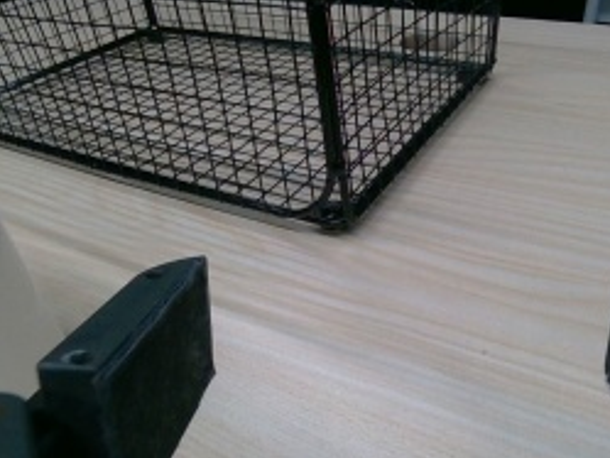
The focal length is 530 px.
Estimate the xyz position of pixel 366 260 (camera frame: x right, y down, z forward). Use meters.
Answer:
(0.026, 0.013, 0.220)

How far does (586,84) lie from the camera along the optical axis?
1.081 feet

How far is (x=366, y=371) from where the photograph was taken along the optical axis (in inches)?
6.90

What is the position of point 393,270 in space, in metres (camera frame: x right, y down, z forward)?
(0.036, 0.017, 0.213)

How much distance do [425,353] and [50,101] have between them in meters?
0.34

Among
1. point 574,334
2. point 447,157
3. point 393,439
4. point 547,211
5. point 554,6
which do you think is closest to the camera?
point 393,439

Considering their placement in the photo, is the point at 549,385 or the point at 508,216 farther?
the point at 508,216

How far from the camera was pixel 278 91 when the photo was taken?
367mm

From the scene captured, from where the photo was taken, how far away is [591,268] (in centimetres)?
19.9

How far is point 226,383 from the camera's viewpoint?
0.18m

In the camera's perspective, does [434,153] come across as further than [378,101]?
No

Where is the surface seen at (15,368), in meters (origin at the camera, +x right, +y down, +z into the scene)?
(-0.081, 0.039, 0.156)

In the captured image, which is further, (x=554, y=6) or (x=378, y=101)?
(x=554, y=6)

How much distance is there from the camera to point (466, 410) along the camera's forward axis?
158 millimetres

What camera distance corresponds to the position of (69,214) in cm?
27.8

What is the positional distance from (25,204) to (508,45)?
13.49 inches

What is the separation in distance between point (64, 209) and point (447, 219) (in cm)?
19.1

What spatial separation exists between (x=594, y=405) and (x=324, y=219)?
0.13m

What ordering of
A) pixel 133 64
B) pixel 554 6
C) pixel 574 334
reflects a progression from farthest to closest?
pixel 554 6 > pixel 133 64 > pixel 574 334

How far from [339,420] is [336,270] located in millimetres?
70

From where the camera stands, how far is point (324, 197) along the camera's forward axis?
0.22 metres

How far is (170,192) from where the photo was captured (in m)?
0.28

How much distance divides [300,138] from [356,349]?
0.16 m
